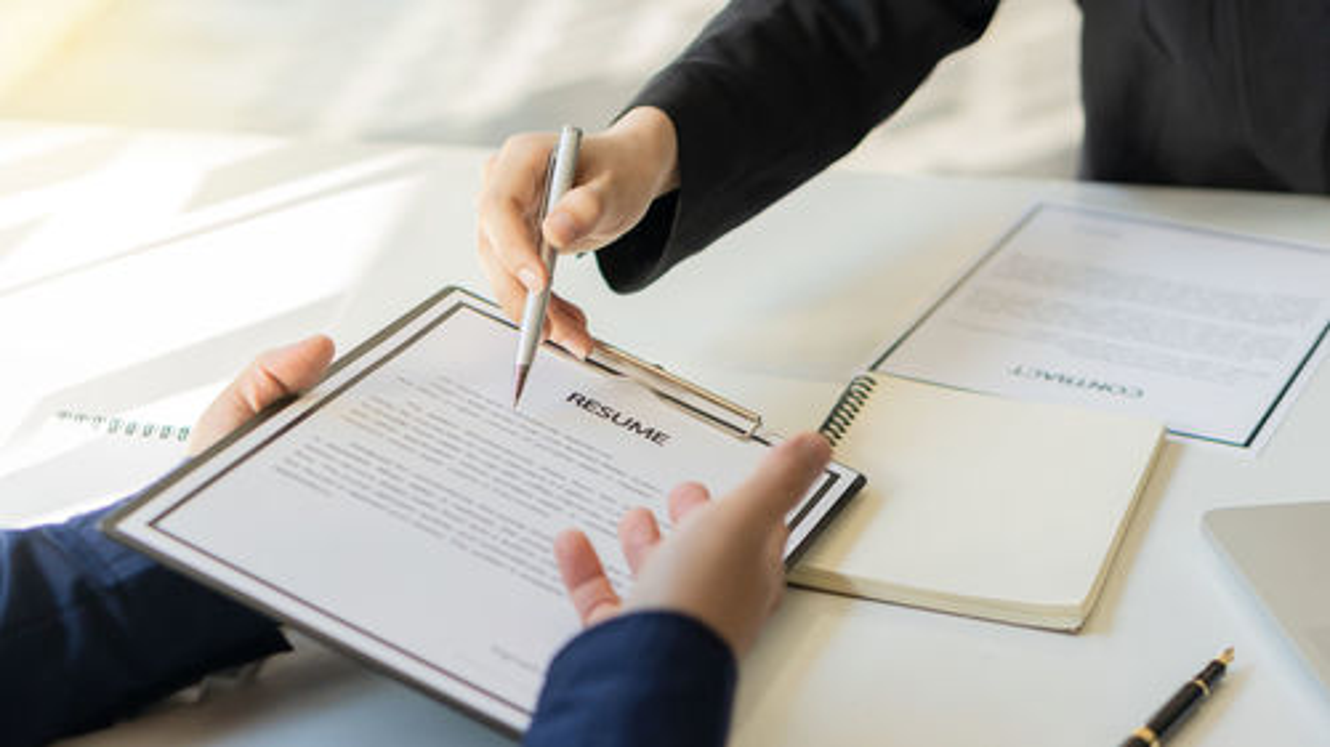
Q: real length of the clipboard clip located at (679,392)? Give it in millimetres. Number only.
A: 98
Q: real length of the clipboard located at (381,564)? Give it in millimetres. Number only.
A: 345
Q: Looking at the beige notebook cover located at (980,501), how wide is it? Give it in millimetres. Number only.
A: 145
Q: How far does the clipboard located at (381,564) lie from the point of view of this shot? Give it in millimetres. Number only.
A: 1057
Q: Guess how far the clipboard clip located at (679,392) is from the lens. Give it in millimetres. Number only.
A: 1197
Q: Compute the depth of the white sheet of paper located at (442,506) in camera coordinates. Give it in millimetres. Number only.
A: 1092
